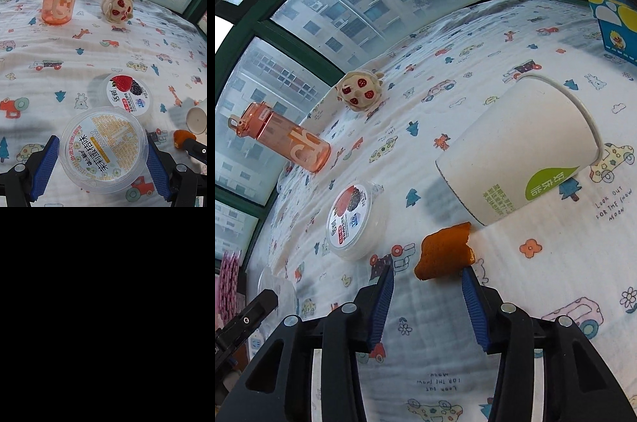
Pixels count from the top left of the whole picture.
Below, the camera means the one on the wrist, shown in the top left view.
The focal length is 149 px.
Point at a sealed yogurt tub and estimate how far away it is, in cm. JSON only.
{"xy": [128, 94], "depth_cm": 22.7}
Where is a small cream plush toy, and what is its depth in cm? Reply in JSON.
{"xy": [118, 7], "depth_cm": 32.2}
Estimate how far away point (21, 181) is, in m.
0.06
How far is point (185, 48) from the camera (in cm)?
44.0
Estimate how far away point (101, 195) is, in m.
0.16
